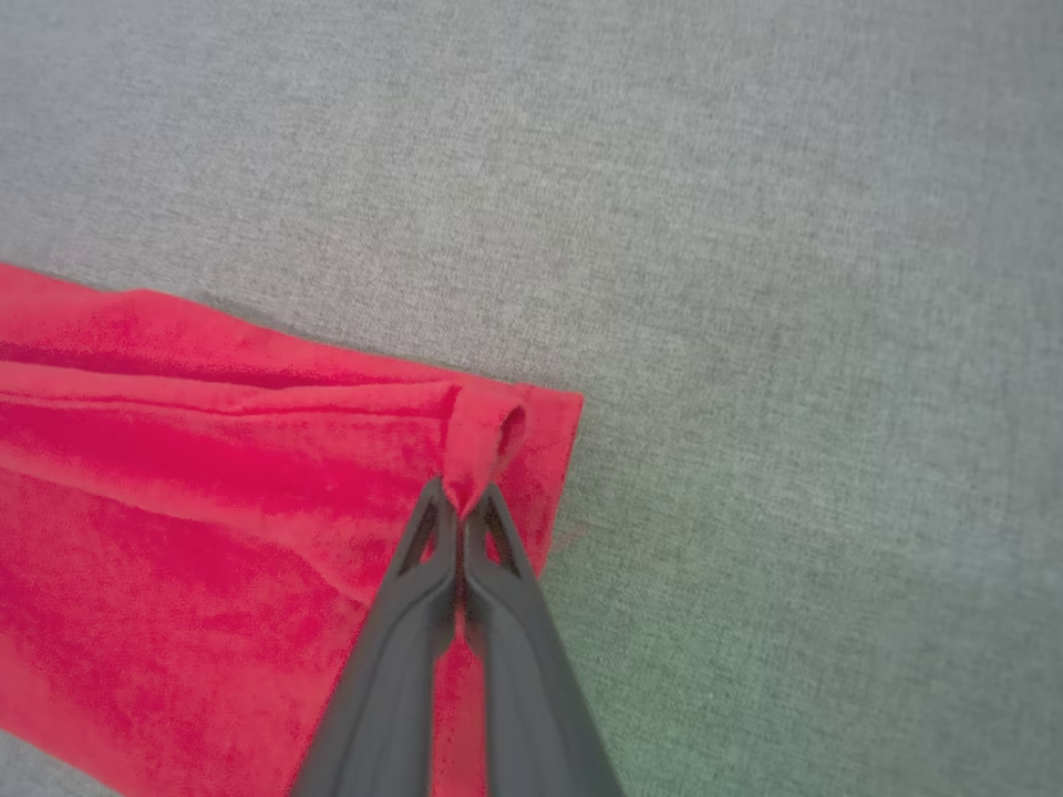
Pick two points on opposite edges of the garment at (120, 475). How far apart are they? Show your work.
Real span ≈ 12.8 cm
Edge pixels: (53, 753), (165, 296)
Span in the image = √((165 - 53)² + (753 - 296)²) = 471 px
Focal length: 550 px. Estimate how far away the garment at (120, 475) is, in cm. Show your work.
Distance from the camera = focal length · real span / span in the image = 550 · 12.8 / 471 = 14.9 cm
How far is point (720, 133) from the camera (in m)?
0.158
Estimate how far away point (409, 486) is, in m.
0.132
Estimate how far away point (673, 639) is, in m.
0.128
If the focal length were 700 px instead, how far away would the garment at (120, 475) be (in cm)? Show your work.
Distance from the camera = focal length · real span / span in the image = 700 · 12.8 / 471 = 19.0 cm
